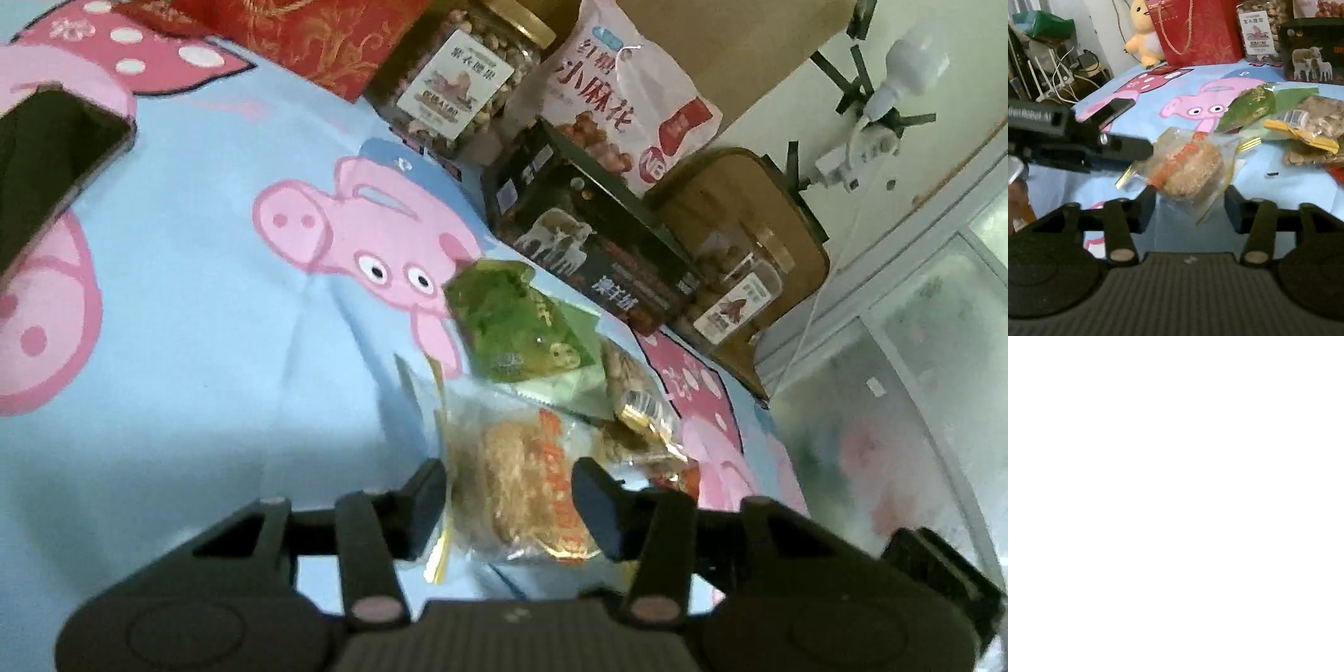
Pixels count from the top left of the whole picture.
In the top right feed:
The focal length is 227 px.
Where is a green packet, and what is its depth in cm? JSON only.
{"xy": [1248, 111], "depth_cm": 22.6}
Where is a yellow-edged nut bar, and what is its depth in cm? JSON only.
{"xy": [1317, 126], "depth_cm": 14.3}
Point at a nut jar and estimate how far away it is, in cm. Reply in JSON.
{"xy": [1259, 20], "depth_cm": 36.5}
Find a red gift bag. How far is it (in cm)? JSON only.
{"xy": [1198, 20], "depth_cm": 43.8}
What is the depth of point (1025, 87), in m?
0.63
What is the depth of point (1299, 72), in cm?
28.4
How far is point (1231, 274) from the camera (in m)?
0.05
